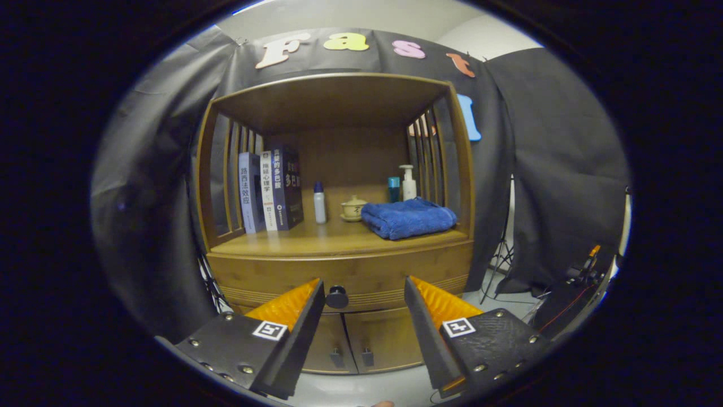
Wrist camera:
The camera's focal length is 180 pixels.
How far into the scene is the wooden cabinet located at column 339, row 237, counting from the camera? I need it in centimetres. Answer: 38.1 cm.
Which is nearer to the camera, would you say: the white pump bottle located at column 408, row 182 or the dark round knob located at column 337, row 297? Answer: The dark round knob.
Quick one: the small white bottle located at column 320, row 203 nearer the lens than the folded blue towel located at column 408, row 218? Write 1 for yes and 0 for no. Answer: 0
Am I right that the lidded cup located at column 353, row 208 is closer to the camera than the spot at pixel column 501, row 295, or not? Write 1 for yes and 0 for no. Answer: 1
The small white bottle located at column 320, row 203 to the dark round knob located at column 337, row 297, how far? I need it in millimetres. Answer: 341 mm.
